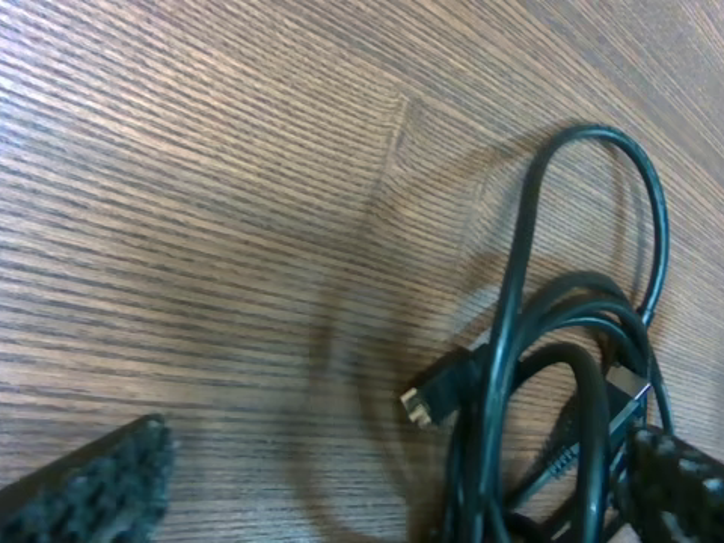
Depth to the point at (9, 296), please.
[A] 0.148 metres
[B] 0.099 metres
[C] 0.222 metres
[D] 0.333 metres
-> [B] 0.099 metres
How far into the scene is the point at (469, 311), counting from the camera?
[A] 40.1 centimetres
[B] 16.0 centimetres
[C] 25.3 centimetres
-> [B] 16.0 centimetres
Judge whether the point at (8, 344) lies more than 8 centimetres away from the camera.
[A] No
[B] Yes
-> [B] Yes
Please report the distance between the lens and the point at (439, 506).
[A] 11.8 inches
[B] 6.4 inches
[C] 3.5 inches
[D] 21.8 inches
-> [B] 6.4 inches
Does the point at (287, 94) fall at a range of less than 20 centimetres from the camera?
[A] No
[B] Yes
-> [B] Yes
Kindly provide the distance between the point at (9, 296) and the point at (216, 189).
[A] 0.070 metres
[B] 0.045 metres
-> [B] 0.045 metres
